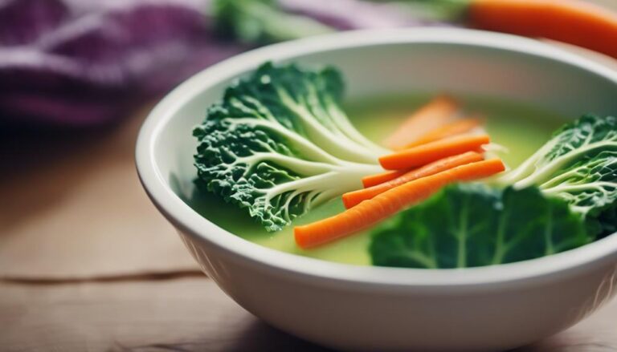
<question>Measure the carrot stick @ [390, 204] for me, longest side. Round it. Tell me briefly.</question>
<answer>Around 0.07 metres, longest side.</answer>
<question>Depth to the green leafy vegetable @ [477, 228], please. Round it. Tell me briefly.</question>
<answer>Estimated at 0.35 metres.</answer>
